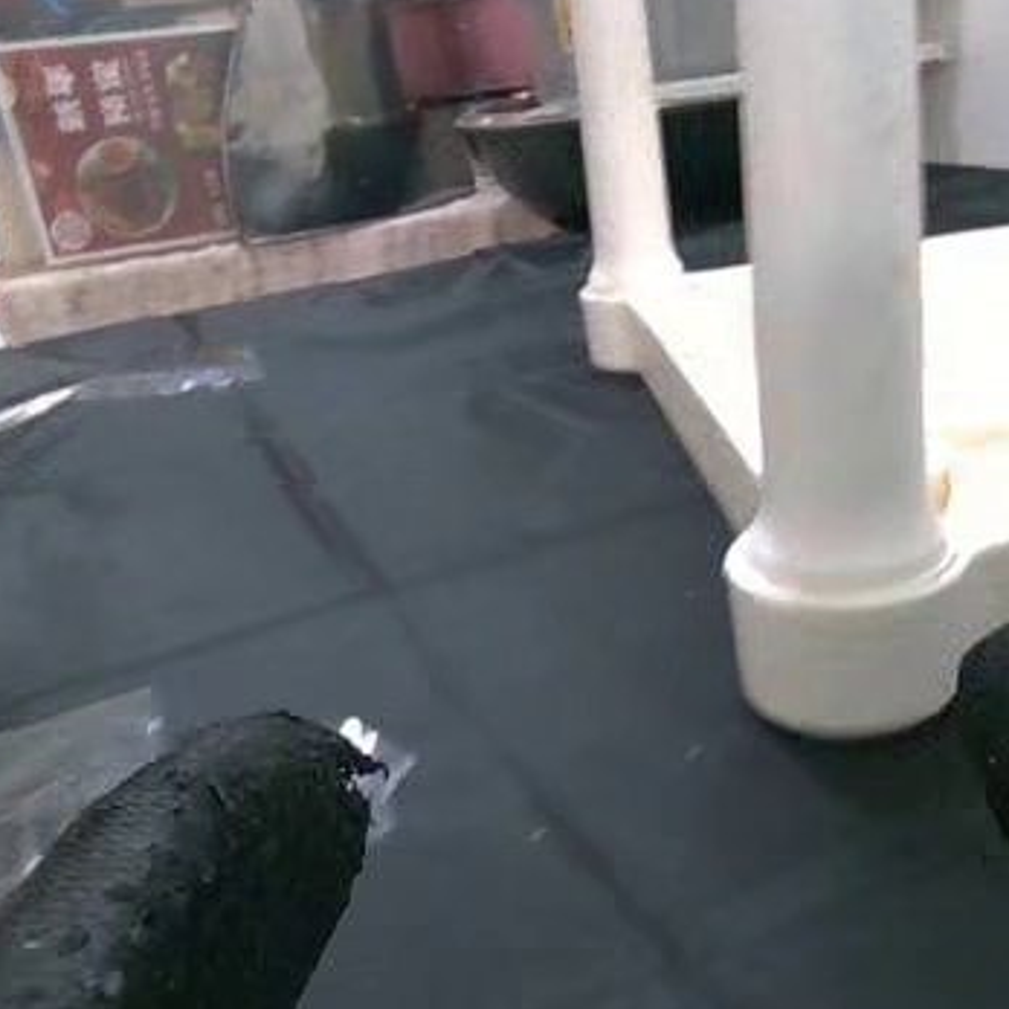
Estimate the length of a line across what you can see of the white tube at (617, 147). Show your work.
Actual size ≈ 3.4 cm
Opposite edges: (583, 150), (659, 145)
Size in pixels = √((659 - 583)² + (150 - 145)²) = 76 px
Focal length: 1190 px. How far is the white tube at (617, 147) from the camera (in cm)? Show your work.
Distance from the camera = focal length × actual size / size in pixels = 1190 × 3.4 / 76 = 53.2 cm
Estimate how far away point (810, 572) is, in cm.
24.9
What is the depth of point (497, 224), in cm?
119.5
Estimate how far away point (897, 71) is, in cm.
20.8
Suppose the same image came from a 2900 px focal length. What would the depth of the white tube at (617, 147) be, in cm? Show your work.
Distance from the camera = focal length × actual size / size in pixels = 2900 × 3.4 / 76 = 129.7 cm
